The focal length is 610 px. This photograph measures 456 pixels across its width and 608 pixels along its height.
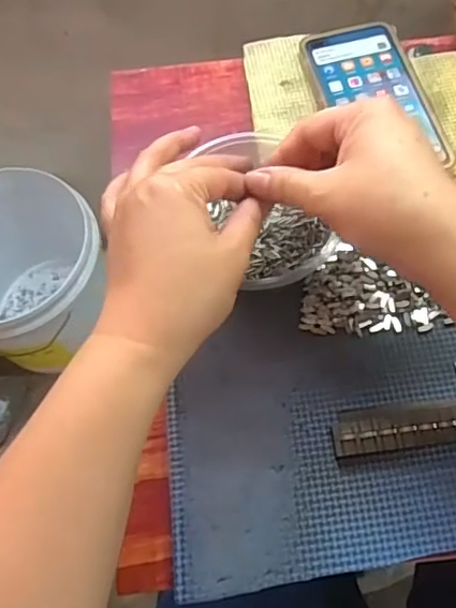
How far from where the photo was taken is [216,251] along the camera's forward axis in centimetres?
29.4

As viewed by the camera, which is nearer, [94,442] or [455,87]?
[94,442]

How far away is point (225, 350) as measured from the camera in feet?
1.247

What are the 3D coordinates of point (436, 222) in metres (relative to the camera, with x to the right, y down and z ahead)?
(0.091, -0.036, 0.263)

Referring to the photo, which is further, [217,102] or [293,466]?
[217,102]

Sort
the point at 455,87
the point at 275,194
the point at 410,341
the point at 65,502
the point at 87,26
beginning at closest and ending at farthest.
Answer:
1. the point at 65,502
2. the point at 275,194
3. the point at 410,341
4. the point at 455,87
5. the point at 87,26

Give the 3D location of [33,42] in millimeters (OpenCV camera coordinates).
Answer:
(-232, -314, 735)

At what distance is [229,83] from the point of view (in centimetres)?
50.1

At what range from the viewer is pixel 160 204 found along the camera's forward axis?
286 mm

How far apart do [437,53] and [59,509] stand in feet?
1.489

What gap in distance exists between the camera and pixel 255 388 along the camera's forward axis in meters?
0.371

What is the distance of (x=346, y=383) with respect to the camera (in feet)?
1.218

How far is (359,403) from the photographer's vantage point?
366 mm

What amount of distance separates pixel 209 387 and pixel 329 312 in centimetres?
9.0

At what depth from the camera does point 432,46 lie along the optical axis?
1.653 feet

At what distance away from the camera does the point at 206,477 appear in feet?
1.154

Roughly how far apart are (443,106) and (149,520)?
0.365 meters

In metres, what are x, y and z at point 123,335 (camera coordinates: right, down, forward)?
(-0.047, 0.014, 0.280)

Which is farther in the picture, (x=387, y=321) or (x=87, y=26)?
(x=87, y=26)

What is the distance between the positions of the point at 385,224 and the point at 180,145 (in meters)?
0.144

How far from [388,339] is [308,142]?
5.40 inches

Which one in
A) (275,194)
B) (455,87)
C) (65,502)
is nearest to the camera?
(65,502)

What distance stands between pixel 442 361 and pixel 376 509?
0.099 metres
